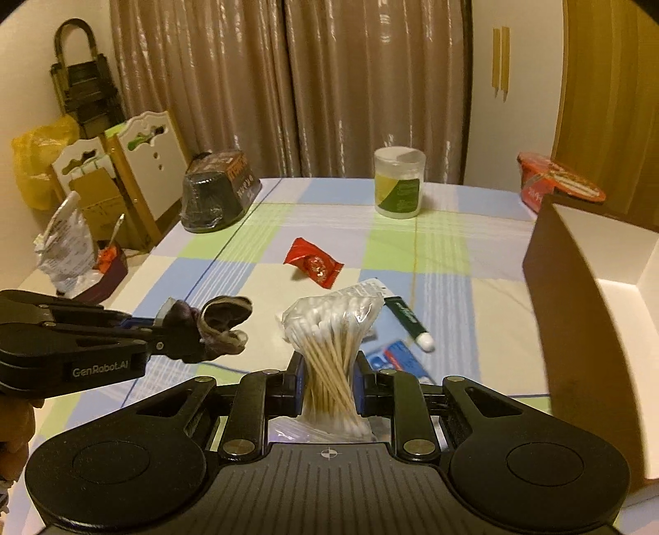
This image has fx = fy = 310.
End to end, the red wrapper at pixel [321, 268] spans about 0.068 m.
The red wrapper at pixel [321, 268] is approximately 0.035 m in width.
